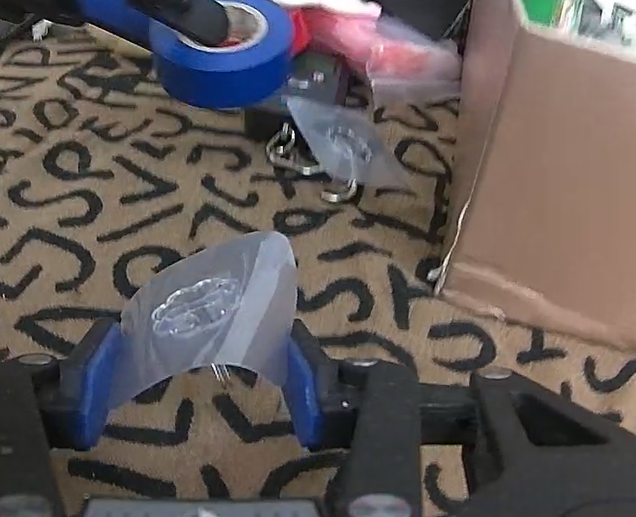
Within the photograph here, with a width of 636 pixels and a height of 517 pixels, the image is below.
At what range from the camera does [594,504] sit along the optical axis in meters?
0.061

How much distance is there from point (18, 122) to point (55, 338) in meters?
0.151

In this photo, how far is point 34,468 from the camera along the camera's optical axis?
0.063 metres

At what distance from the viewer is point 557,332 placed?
23.0 cm

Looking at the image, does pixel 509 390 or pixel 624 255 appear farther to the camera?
pixel 624 255

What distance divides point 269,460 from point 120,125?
0.191 m

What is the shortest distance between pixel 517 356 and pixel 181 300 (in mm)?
142

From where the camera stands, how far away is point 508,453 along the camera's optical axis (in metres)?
0.074

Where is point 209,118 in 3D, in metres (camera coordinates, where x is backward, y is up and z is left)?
(-0.305, 0.073, 0.055)

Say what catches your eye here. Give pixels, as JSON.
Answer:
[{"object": "clear plastic packet", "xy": [214, 310]}]

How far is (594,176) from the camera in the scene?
178mm

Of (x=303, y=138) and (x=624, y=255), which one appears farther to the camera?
(x=303, y=138)

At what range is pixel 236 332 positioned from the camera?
4.66 inches

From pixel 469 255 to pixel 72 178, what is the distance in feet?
0.566

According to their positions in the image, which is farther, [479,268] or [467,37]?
[467,37]

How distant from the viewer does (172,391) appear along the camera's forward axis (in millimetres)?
185

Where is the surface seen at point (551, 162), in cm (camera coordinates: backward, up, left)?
(-18.0, 2.8, -7.4)

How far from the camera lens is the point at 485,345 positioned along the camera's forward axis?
221mm
